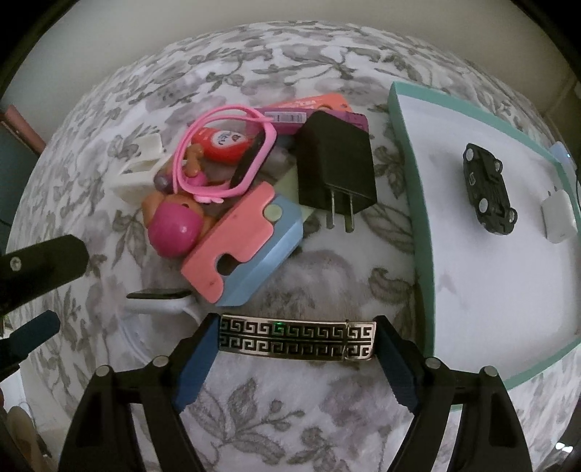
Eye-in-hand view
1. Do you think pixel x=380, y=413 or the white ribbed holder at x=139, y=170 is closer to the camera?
pixel x=380, y=413
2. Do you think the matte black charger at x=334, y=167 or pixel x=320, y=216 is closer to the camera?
the matte black charger at x=334, y=167
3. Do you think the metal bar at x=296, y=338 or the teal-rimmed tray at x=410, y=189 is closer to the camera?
the metal bar
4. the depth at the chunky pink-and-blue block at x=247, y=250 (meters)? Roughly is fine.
about 0.11 m
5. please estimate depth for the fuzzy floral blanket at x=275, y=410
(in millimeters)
about 108 mm
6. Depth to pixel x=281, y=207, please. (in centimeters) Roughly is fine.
about 12 cm
